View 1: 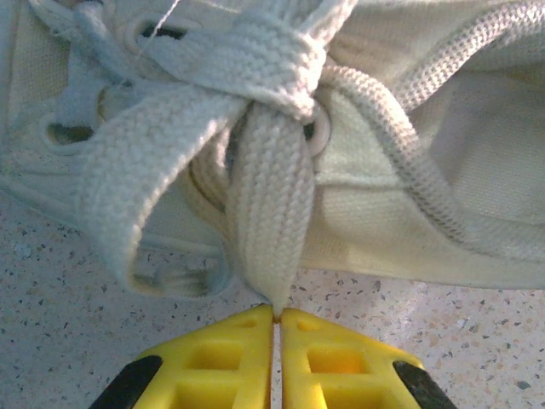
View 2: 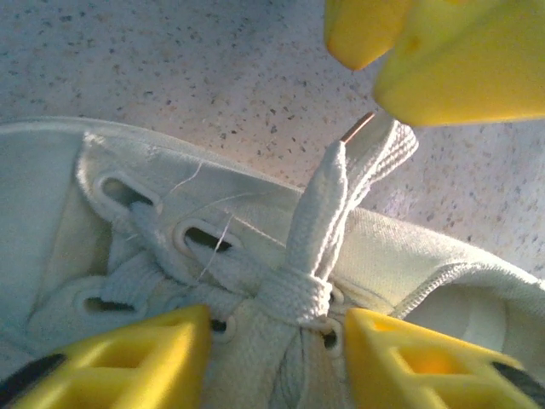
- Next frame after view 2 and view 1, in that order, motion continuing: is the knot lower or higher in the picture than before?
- higher
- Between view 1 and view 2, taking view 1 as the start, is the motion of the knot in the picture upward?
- no
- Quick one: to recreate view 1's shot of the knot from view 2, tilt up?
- no
